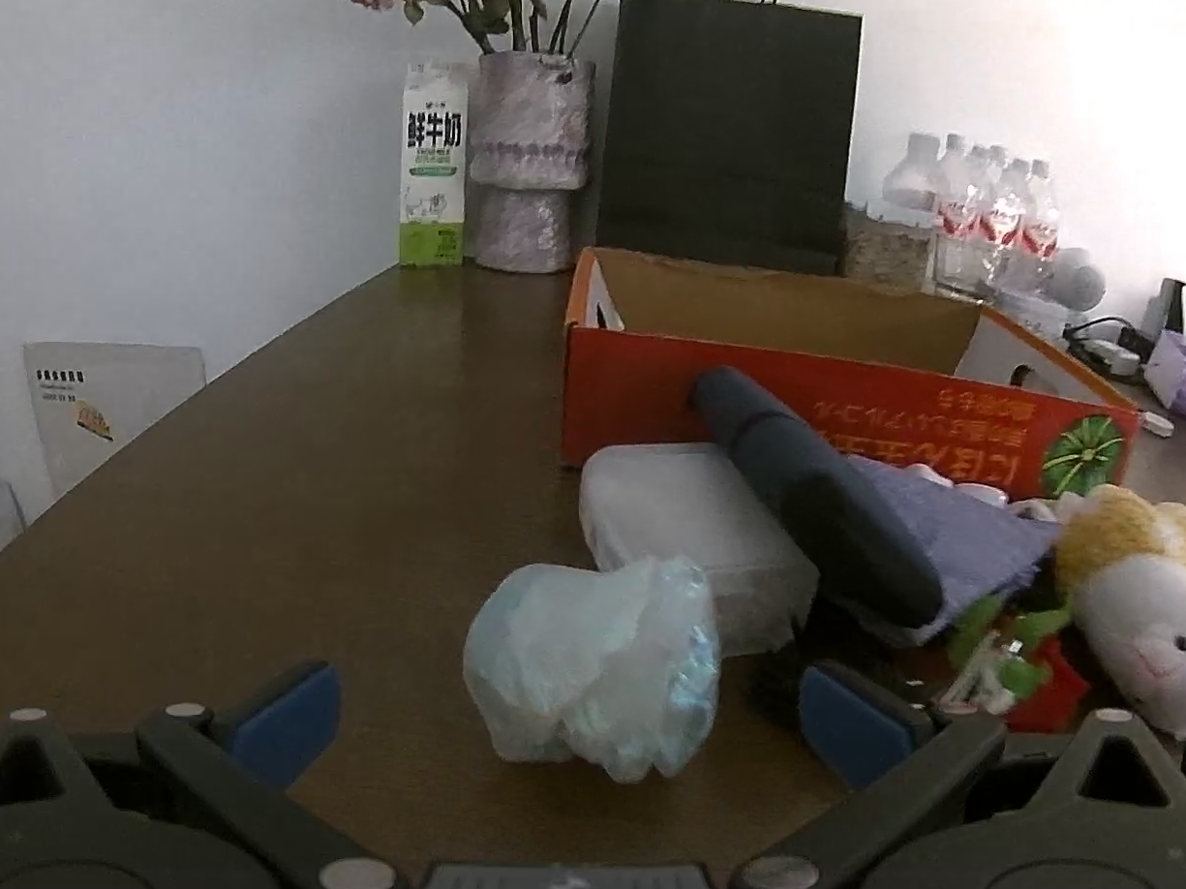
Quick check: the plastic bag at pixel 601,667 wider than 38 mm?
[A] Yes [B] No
A
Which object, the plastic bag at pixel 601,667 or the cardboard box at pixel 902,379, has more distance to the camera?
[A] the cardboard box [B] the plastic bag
A
